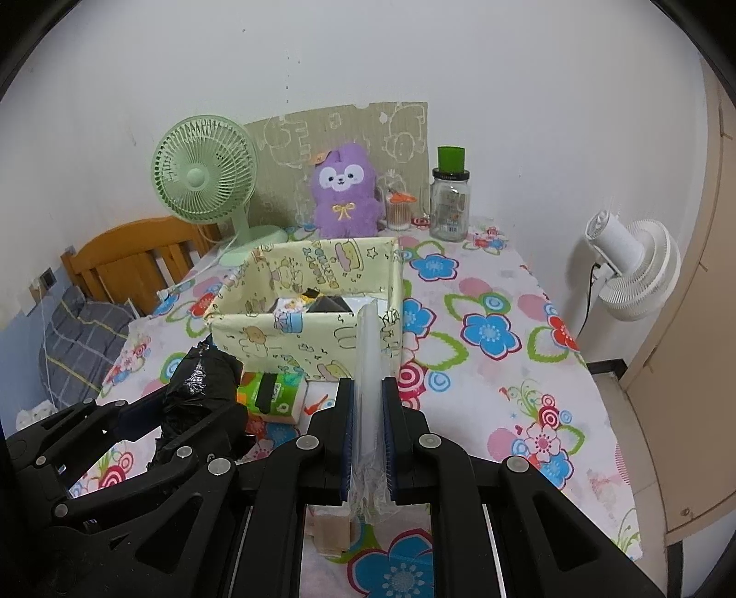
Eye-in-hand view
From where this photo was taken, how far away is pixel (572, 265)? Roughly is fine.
68 cm
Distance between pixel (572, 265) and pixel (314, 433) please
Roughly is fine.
89 cm
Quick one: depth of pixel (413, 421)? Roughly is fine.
9 cm
